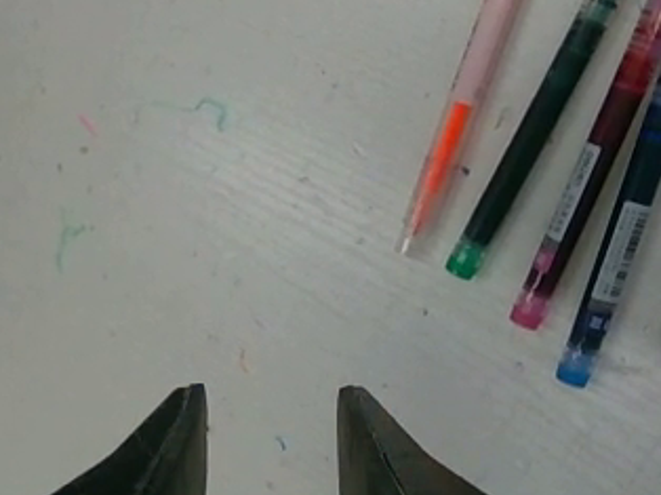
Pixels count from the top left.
[request] How far does the surface at (270, 55) sit from the surface at (293, 203)? No need to be exact. Write numbers in words.
[reply] two inches
[request] Taking 20 inches as the threshold, is the surface at (392, 403) beyond it from the camera?
[reply] no
[request] I want to know how far the surface at (270, 55) is from the camera. No need to be exact. Write numbers in words.
[reply] eleven inches
[request] Compare the depth of the surface at (99, 399) and the surface at (339, 74). Which is farther?
[reply] the surface at (99, 399)
[request] Tell me how far into the scene the surface at (121, 369) sits, measured from the camera. No need to be exact. Write numbers in words.
[reply] thirteen inches
[request] Distance from camera to the surface at (293, 203): does it exceed 6 inches?
[reply] yes
[request] Work out how far the surface at (316, 211) is from the camera's viewpoint. No need to be exact. Write numbers in words.
[reply] eleven inches
[request] Between the surface at (316, 211) and the surface at (121, 369), how far is it? No need to be exact. Write numbers in words.
[reply] four inches
